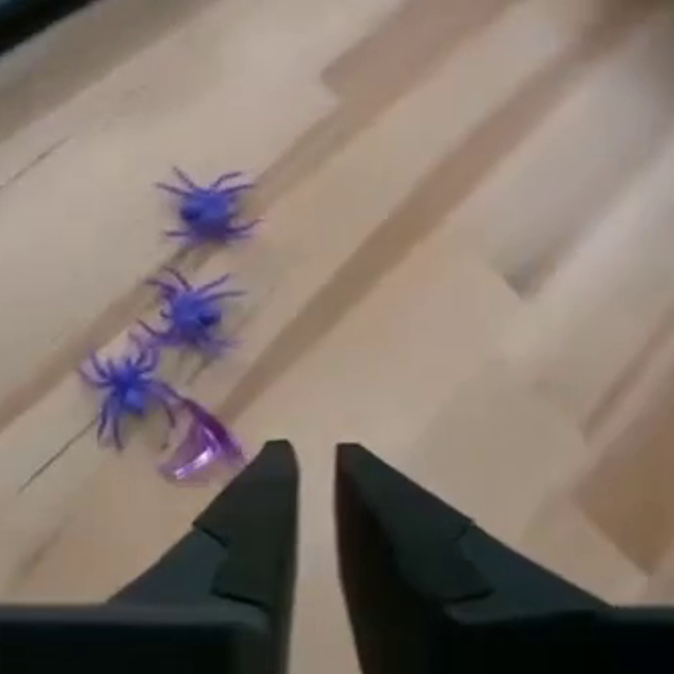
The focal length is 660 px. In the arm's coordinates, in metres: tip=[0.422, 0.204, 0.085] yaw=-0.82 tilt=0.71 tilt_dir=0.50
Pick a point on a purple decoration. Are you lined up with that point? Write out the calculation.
Purple decoration: at (210, 447)
Spot straight below the gripper: (235, 525)
Error right in the image ≈ -0.008 m
Error up in the image ≈ 0.022 m
Image right, in the arm's axes = (cos(yaw), sin(yaw)) = (cos(-0.82), sin(-0.82)) = (0.682, -0.731)
Image up, in the arm's axes = (-sin(yaw), cos(yaw)) = (0.731, 0.682)
Move = error right * image right + error up * image up = -0.008 * (0.682, -0.731) + 0.022 * (0.731, 0.682) = (0.011, 0.021) m
New position = tip + move = (0.422, 0.204) + (0.011, 0.021) = (0.433, 0.225) m
Length of the move = sqrt(0.011^2 + 0.021^2) = 0.024 m
Lined up (within 0.02 m)? 0.024 >= 0.02, so no
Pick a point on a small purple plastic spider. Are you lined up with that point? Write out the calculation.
Small purple plastic spider: at (206, 204)
Spot straight below the gripper: (235, 525)
Error right in the image ≈ -0.013 m
Error up in the image ≈ 0.101 m
Image right, in the arm's axes = (cos(yaw), sin(yaw)) = (cos(-0.82), sin(-0.82)) = (0.682, -0.731)
Image up, in the arm's axes = (-sin(yaw), cos(yaw)) = (0.731, 0.682)
Move = error right * image right + error up * image up = -0.013 * (0.682, -0.731) + 0.101 * (0.731, 0.682) = (0.065, 0.078) m
New position = tip + move = (0.422, 0.204) + (0.065, 0.078) = (0.487, 0.282) m
Length of the move = sqrt(0.065^2 + 0.078^2) = 0.102 m
Lined up (within 0.02 m)? 0.102 >= 0.02, so no
